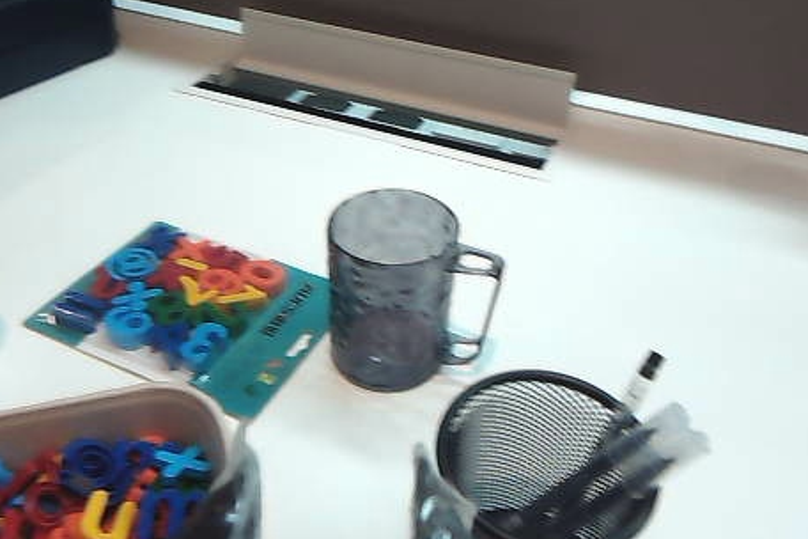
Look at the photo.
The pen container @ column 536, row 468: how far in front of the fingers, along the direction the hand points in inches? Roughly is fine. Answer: 7
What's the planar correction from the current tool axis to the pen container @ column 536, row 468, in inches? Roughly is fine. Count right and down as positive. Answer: 3, 10
